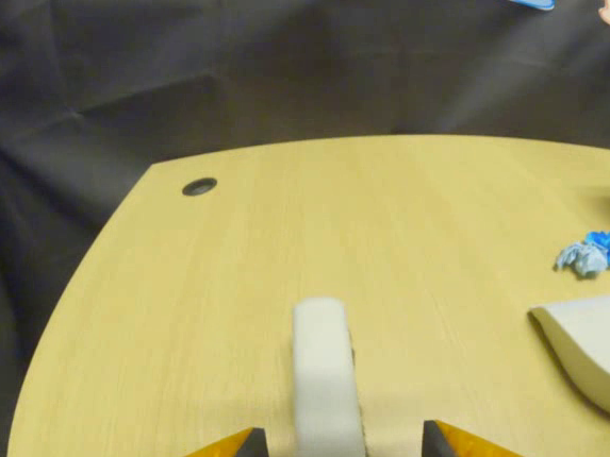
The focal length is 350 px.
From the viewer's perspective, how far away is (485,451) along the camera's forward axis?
0.265ft

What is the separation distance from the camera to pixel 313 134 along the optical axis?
556 mm

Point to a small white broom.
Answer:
(330,401)

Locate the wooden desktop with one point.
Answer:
(253, 263)

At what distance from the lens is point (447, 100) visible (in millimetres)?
499

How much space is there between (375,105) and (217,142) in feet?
0.902

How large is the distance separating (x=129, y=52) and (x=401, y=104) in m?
0.465

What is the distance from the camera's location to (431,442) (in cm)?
9.8

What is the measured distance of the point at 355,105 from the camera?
52.2cm

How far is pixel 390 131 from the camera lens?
54.6cm

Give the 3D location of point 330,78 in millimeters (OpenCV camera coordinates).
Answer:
(34, -274, 489)

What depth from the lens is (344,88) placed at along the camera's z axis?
0.501 meters

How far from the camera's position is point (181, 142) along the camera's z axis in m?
0.562

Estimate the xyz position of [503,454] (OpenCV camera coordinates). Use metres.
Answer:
(0.067, 0.087, 0.076)
